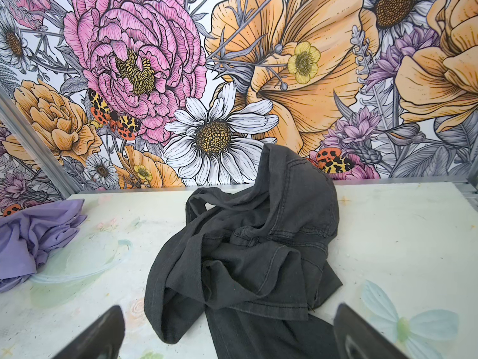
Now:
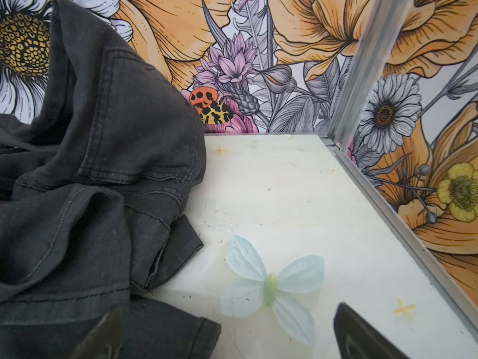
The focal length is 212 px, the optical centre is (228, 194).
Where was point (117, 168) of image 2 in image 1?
[286, 228]
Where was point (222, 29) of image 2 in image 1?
[349, 107]
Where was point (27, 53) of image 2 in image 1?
[212, 140]
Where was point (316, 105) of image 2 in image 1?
[451, 152]
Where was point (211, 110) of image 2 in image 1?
[333, 163]
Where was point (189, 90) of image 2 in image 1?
[316, 150]
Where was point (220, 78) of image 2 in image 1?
[344, 140]
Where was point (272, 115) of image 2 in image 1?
[395, 163]
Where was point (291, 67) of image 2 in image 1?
[419, 123]
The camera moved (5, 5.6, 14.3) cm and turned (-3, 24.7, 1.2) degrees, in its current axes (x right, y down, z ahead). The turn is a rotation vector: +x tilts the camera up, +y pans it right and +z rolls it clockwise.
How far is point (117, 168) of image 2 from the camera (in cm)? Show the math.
Match in image 1: (286, 228)
Lens distortion: small
Corrected for the turn = (286, 228) rotated by (3, -24.7, -1.2) degrees = (193, 216)
Parallax in x = 193 - 117 = 76 px
Pixels from centre = 193 - 228 = -35 px
Depth = (focal length × move right - pixels from centre × move ahead) / parallax = (212 × 5 - (-35) × 14.3) / 76 = (1060 - (-500.5)) / 76 = 1560.5 / 76 = 20.5 cm
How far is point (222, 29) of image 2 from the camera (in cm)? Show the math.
Match in image 1: (349, 107)
Lens distortion: small, but non-square pixels can throw off triangulation
Depth by eye ≈ 34.3 cm
